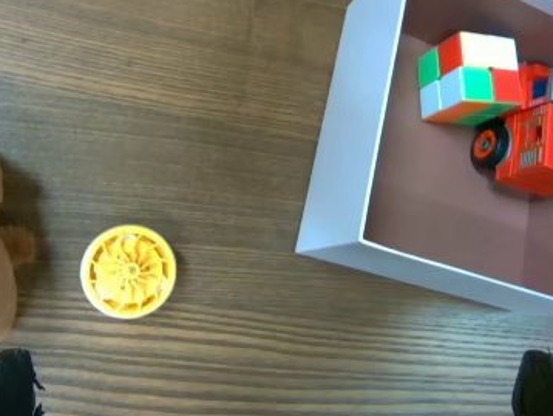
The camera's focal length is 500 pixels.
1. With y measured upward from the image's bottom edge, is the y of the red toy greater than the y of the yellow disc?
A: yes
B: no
A
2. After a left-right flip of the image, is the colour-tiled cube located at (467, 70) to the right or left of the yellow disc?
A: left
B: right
A
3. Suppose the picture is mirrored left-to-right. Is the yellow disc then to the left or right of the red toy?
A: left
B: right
B
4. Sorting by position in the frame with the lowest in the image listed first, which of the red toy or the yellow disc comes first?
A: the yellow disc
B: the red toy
A
